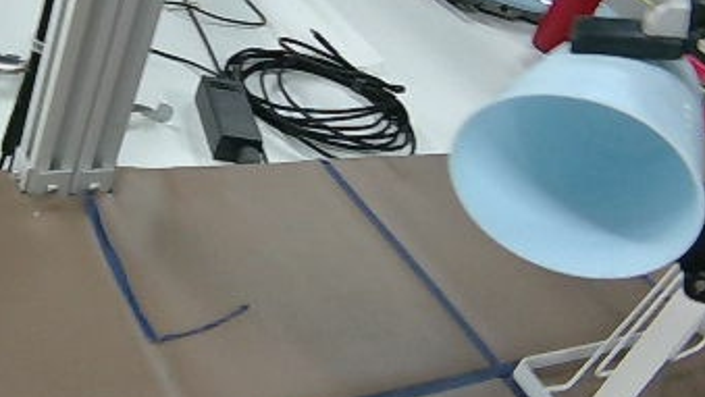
<question>Please work out how wide the cup seen at (577, 169) is. Report lengths in inches.</question>
<answer>3.6 inches</answer>
<question>i need the depth for the cup seen at (577, 169)
Report lengths in inches.</question>
<answer>15.5 inches</answer>
